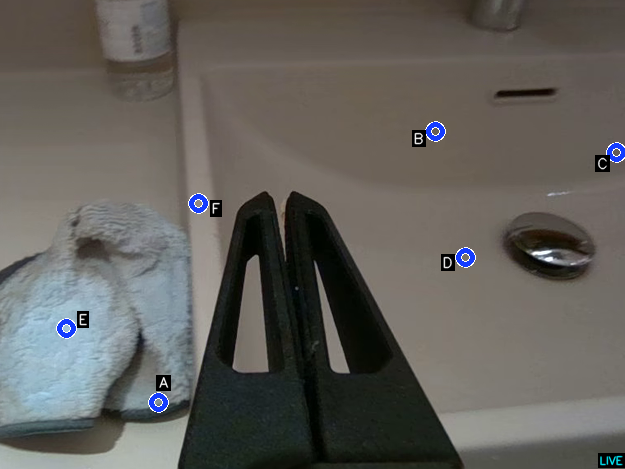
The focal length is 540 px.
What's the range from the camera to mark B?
From where the picture was taken, mark B is about 49.7 cm away.
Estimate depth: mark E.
The range from the camera to mark E is 23.6 cm.
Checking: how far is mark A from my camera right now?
The distance between the lens and mark A is 25.3 cm.
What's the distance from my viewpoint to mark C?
Mark C has a depth from the camera of 54.0 cm.
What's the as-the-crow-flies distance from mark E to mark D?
The distance of mark E from mark D is about 32.2 cm.
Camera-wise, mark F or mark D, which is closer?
Of mark D and mark F, the one nearer the lens is mark F.
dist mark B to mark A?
From mark B to mark A it is 35.0 cm.
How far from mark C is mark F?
The direct distance between mark F and mark C works out to 42.9 cm.
